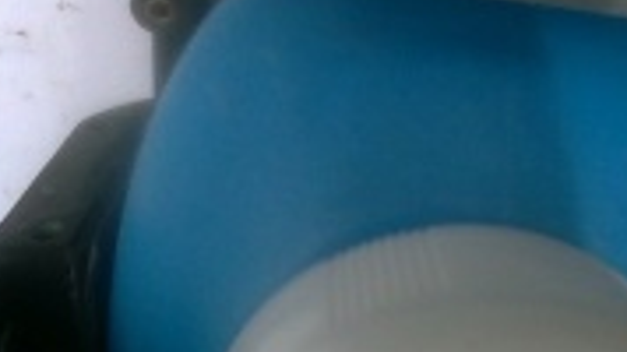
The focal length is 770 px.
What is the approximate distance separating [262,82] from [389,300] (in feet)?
0.081

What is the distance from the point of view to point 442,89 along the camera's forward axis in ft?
0.230

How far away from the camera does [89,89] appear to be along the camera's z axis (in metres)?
0.335

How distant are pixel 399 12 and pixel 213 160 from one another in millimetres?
23

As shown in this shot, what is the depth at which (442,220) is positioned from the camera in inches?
2.74

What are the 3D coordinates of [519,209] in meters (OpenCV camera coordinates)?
(0.019, 0.003, 0.070)

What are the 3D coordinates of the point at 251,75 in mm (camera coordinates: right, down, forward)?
(-6, -10, 73)

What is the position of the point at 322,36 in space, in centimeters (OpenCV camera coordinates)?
(0.1, -1.3, 7.1)

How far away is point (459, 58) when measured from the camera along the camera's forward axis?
0.070 meters

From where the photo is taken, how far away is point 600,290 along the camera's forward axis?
0.062 meters

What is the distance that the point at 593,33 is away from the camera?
0.238 feet

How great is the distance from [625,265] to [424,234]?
0.020m

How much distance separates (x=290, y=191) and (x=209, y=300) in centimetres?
1.3

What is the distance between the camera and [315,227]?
7.0 centimetres

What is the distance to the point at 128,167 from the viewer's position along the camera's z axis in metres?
0.094

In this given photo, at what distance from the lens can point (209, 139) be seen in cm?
7.4
